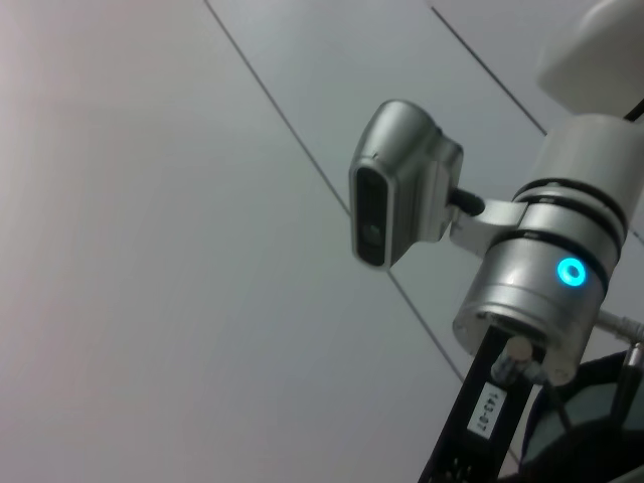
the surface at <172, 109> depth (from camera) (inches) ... 25.9
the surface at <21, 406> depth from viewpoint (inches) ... 17.8
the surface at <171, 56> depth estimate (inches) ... 27.6
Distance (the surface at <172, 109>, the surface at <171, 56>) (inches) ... 3.2
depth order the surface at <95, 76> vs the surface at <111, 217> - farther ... surface at <95, 76>
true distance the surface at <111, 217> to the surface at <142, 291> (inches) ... 3.2
